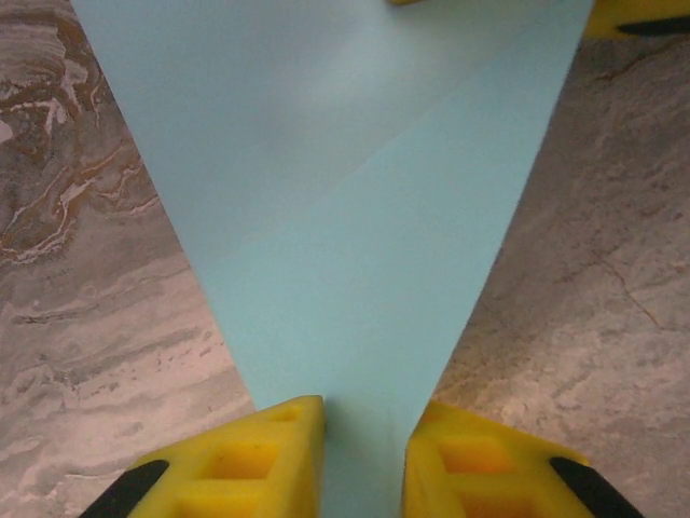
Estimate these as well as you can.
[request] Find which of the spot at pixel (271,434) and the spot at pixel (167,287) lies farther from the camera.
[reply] spot at pixel (167,287)
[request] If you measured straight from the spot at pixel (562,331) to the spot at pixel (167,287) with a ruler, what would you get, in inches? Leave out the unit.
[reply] 3.8
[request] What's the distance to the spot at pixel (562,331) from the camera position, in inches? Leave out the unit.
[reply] 3.7
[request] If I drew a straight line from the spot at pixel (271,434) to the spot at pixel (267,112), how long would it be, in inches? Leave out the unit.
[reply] 2.9
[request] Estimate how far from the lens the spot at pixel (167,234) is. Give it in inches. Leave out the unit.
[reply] 4.3
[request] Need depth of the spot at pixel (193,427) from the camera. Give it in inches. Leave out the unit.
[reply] 4.2
